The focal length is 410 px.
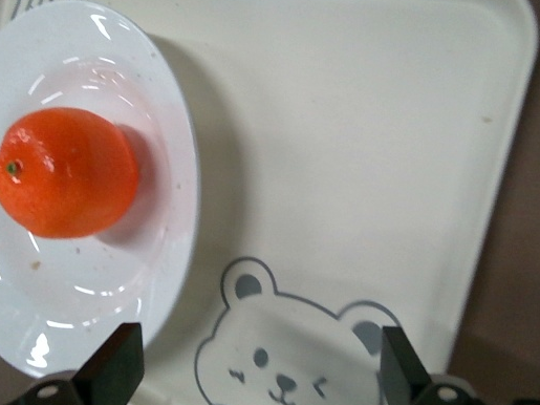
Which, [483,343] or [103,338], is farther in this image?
[103,338]

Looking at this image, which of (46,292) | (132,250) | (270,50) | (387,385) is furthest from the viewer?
(46,292)

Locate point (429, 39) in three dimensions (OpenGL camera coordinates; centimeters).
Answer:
(7.4, 7.6, -18.2)

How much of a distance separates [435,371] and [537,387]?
0.040 meters

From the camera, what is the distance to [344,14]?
0.201 meters

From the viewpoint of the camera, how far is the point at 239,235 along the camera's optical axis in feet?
0.754

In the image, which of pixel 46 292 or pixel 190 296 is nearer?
pixel 190 296

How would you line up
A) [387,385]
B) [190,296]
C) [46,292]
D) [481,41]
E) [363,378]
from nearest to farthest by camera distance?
[387,385]
[481,41]
[363,378]
[190,296]
[46,292]

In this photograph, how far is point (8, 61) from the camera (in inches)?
11.29

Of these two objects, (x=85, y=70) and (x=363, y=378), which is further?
(x=85, y=70)

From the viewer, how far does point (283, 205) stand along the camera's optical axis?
217 mm

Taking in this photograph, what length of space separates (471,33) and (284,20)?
96 millimetres

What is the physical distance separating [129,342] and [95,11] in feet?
0.642

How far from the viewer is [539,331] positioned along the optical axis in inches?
6.47

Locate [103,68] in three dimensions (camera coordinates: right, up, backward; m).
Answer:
(-0.105, 0.084, -0.257)

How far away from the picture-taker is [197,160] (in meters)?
0.210

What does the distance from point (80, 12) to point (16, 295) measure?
0.675ft

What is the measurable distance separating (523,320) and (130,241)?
223 millimetres

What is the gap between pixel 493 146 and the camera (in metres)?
0.169

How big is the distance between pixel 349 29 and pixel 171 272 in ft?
0.531

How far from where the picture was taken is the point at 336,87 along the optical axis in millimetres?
203

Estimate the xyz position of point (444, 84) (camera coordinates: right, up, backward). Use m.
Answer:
(0.080, 0.054, -0.179)

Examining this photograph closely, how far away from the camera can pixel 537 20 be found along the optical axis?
0.535 feet
